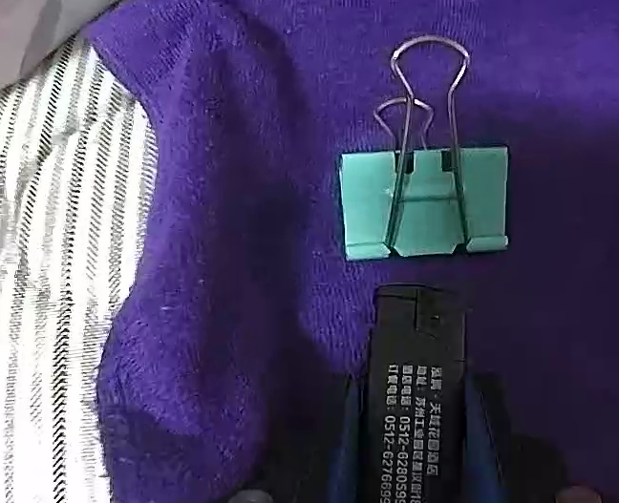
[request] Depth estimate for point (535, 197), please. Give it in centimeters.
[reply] Somewhere near 15.4cm.
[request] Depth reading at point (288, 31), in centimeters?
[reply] Estimated at 16.3cm.
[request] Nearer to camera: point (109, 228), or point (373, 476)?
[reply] Looks like point (373, 476).
